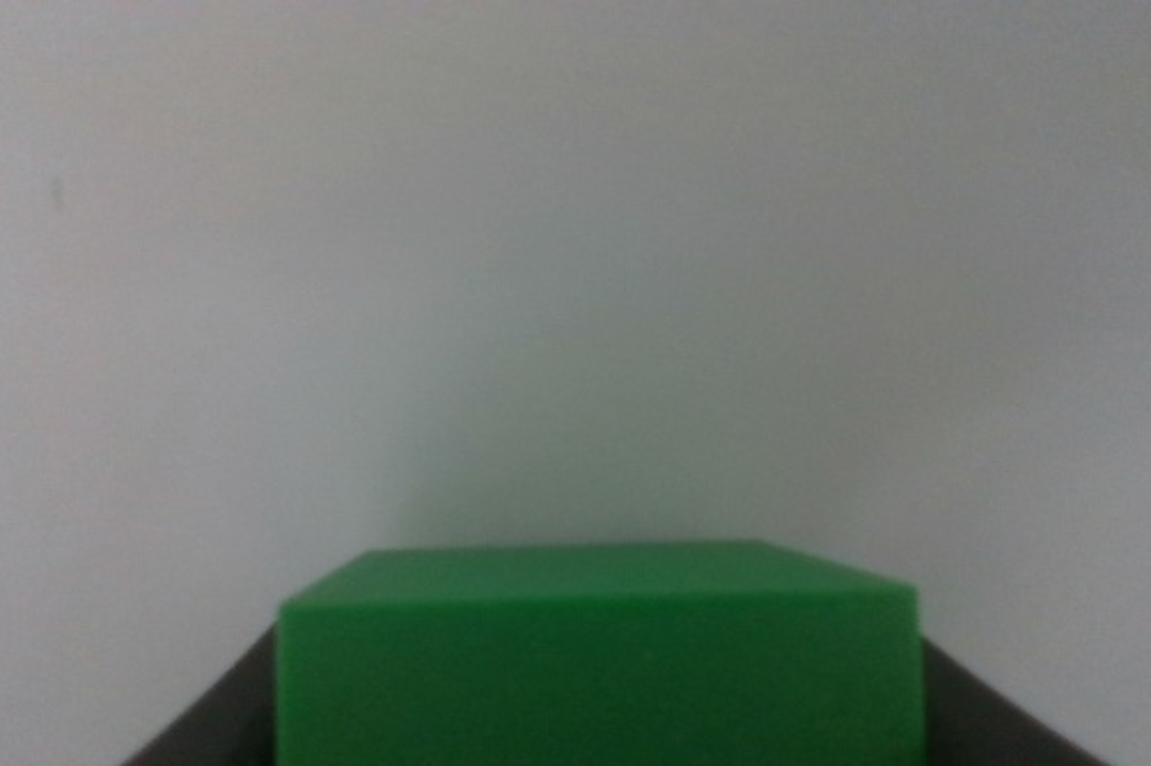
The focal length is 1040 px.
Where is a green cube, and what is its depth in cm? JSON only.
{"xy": [611, 684], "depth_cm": 8.8}
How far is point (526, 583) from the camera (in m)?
0.099
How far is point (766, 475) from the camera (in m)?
0.146
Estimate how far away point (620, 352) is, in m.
0.144
